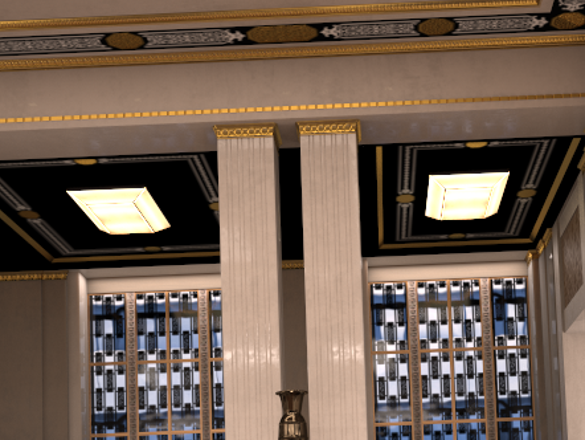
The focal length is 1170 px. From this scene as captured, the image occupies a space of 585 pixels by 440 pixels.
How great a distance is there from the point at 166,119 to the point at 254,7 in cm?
182

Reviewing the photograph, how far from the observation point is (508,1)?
1419 centimetres

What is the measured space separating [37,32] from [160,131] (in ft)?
6.01

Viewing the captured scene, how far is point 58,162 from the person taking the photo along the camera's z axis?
1677cm

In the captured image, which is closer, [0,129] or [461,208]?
[0,129]

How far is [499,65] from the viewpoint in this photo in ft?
48.9

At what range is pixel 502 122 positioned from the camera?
49.9ft

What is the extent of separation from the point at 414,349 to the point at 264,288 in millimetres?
7634

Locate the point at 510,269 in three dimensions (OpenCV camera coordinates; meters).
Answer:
(4.06, 0.90, 21.81)

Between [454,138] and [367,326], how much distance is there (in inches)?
246

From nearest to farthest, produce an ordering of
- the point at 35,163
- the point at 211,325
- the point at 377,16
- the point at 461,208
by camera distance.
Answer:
1. the point at 377,16
2. the point at 35,163
3. the point at 461,208
4. the point at 211,325

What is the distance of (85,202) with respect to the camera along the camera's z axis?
58.9 ft

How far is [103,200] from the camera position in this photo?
58.9 feet

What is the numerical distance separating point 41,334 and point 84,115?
7482 mm

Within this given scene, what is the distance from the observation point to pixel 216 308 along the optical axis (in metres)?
22.1

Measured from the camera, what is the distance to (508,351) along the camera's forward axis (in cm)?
2142

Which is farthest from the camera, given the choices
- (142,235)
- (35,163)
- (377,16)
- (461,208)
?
(142,235)

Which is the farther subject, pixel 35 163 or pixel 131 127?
pixel 35 163

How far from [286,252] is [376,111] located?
6470 millimetres

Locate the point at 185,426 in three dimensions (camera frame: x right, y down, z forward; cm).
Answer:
(-199, 378, 2150)

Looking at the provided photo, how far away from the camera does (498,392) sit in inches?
835

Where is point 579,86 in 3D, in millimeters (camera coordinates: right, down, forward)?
(3530, -1612, 14765)

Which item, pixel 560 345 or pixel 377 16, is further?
pixel 560 345
